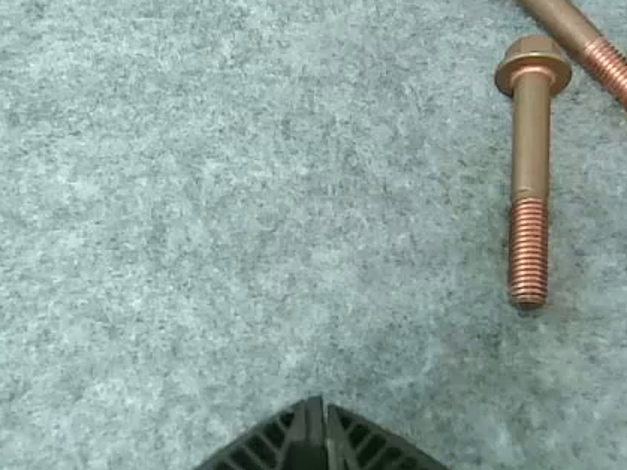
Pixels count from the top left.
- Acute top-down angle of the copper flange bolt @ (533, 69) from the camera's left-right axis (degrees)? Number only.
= 88
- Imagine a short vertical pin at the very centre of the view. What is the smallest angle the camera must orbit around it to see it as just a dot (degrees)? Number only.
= 26
